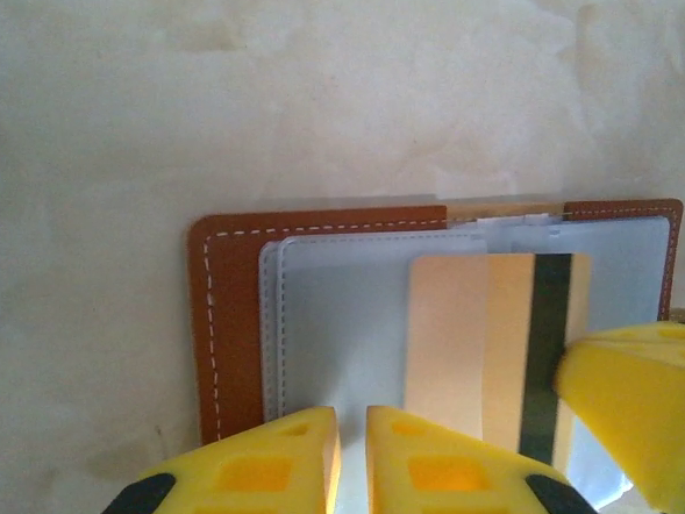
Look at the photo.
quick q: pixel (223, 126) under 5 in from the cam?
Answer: Yes.
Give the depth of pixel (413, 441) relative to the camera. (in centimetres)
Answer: Around 7.3 cm.
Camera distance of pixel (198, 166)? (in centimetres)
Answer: Around 8.0 cm.
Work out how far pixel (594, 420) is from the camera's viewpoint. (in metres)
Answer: Around 0.109 m.
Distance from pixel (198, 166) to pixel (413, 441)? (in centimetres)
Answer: Around 5.9 cm.
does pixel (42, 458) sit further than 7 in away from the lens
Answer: No.
